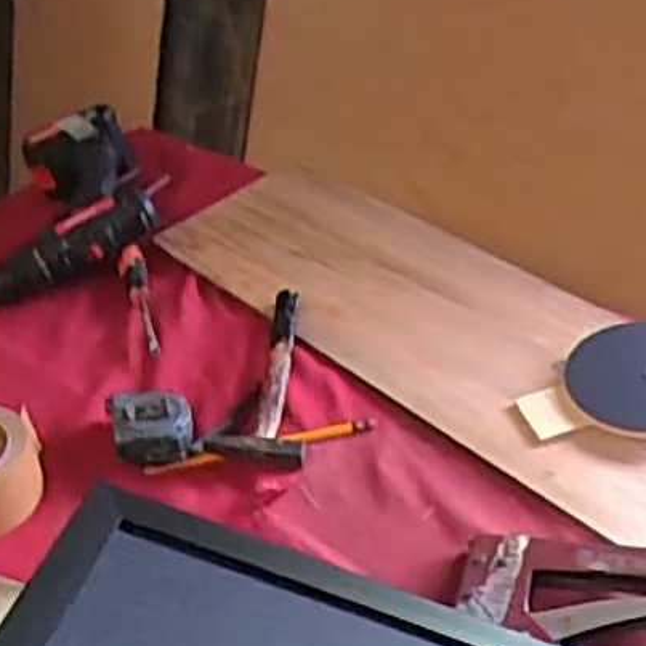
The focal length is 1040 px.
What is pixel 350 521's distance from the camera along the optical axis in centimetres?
75.2

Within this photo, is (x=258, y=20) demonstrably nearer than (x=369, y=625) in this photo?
No

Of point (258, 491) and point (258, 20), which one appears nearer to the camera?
point (258, 491)

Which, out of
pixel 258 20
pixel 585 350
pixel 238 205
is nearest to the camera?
pixel 585 350

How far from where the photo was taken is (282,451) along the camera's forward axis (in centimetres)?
78.0

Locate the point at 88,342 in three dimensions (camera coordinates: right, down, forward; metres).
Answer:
(-0.212, 0.017, 0.937)

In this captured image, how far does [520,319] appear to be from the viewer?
2.894 ft

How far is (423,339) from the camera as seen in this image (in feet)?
2.87

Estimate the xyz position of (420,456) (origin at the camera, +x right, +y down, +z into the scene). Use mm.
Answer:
(73, 100, 775)

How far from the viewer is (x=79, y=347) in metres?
0.94

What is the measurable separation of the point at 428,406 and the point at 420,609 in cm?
36.7

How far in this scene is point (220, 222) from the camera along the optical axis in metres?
1.06

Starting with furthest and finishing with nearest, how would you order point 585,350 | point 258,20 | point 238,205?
point 258,20 > point 238,205 > point 585,350

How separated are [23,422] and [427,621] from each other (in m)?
0.45

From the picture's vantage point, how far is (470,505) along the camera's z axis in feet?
2.41

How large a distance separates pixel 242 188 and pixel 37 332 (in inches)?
10.92

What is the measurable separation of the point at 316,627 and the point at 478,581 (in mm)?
251

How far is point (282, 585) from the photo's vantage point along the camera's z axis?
454 mm

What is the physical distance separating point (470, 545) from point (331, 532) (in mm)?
105

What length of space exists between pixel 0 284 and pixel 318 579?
0.62 m

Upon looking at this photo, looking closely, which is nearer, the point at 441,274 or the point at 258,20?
the point at 441,274

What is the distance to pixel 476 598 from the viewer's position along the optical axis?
656 mm

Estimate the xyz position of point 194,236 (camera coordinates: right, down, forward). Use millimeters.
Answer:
(-130, -88, 1056)
